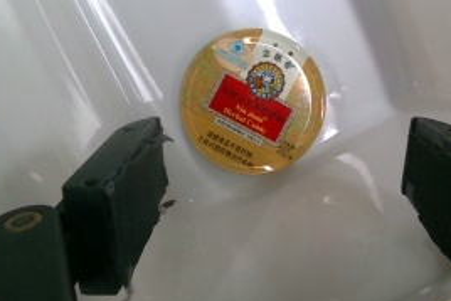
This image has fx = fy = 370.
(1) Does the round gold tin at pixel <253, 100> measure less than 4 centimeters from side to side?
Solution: no
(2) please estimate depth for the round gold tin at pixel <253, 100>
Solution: 17.4 centimeters
